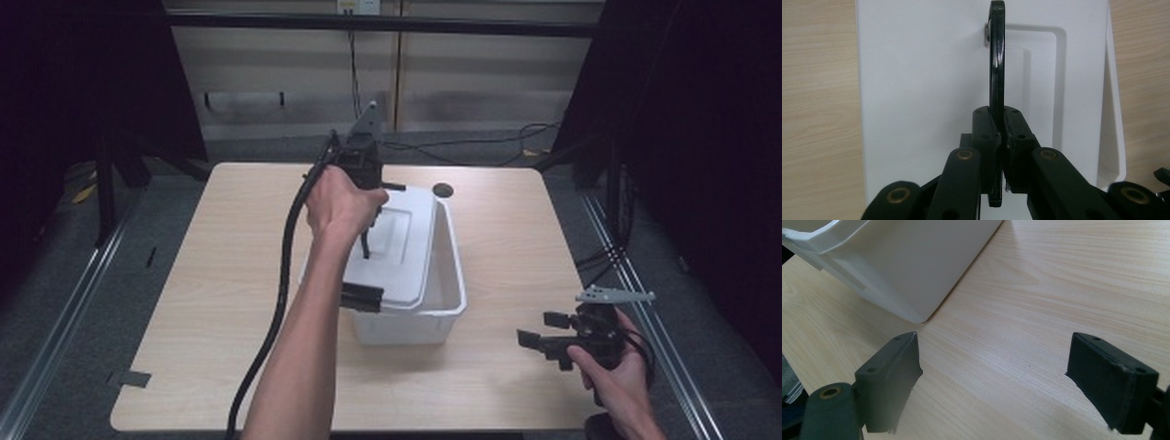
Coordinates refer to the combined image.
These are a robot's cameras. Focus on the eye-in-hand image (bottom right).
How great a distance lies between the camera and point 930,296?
220mm

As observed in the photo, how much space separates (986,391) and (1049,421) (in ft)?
0.180

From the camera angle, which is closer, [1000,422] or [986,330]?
[1000,422]

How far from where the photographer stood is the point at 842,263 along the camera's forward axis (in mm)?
153

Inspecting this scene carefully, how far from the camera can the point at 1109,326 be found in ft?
0.546

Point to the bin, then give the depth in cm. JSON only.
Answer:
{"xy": [909, 261], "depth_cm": 18.2}

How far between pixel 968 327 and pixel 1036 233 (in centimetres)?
15.2

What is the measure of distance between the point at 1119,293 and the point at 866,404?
20.9cm

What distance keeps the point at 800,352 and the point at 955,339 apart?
0.250 metres

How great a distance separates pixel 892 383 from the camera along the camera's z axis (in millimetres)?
72

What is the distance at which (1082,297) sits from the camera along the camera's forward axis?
7.39 inches

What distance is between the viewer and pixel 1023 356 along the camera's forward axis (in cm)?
17.8

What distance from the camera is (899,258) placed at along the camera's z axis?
17.3cm

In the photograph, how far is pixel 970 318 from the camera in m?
0.219

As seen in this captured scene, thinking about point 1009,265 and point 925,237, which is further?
point 1009,265

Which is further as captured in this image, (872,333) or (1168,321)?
(872,333)

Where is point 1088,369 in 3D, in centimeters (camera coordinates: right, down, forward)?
(4.9, 1.7, 8.6)

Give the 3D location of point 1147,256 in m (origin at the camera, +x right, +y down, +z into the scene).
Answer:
(0.162, -0.069, 0.187)
